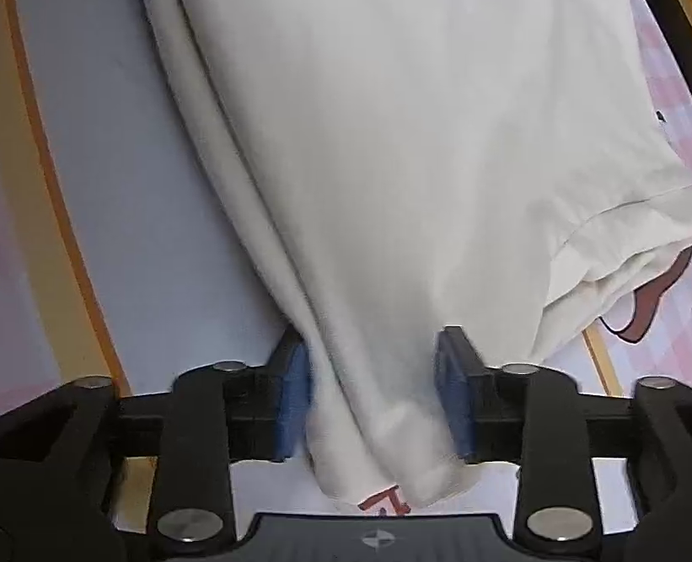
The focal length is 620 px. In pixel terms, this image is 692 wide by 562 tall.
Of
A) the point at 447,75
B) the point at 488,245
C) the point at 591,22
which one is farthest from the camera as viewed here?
the point at 591,22

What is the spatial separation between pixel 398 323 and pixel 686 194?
229 mm

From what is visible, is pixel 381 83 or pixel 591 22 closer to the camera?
pixel 381 83

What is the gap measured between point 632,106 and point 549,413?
29.0cm

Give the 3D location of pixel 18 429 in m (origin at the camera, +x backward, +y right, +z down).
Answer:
(-0.074, -0.043, 0.021)

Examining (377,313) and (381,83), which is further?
(381,83)

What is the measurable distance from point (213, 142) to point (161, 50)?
0.115ft

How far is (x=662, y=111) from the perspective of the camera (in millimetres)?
408

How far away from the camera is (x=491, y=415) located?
0.312ft

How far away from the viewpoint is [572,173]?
248mm

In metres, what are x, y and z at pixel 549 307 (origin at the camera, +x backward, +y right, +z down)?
(-0.222, 0.073, 0.011)

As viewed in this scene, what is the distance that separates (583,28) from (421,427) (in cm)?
26.2

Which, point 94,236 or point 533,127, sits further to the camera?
point 533,127

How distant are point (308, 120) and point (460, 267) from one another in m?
0.056

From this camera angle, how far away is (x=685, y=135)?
1.407 feet

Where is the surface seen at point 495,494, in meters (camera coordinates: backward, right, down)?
(-0.198, 0.048, 0.072)

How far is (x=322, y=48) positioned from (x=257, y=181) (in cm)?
4.8

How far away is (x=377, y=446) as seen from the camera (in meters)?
0.139

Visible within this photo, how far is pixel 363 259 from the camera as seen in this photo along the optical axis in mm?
149

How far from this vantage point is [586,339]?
0.260 metres

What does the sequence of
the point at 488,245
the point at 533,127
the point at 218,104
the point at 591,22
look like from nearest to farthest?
the point at 218,104
the point at 488,245
the point at 533,127
the point at 591,22

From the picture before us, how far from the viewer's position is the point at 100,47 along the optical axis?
0.159 meters

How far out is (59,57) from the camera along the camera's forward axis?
0.151 meters
